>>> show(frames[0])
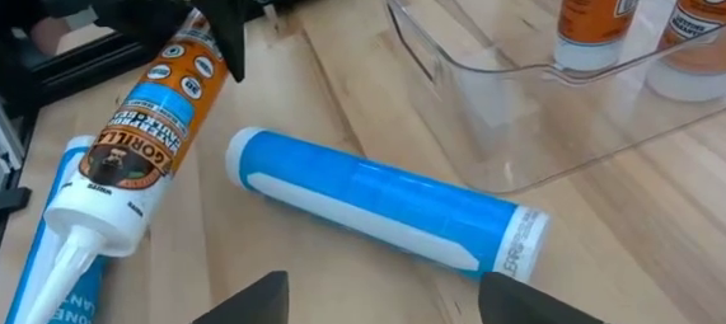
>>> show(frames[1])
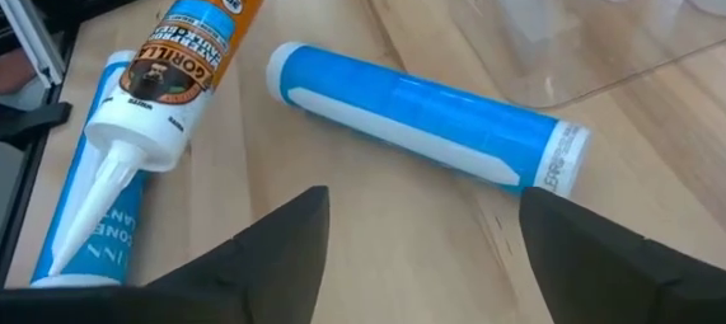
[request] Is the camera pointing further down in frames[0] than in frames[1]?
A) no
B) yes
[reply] A)
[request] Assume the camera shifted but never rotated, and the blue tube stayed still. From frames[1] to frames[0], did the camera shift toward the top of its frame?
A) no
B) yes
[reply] B)
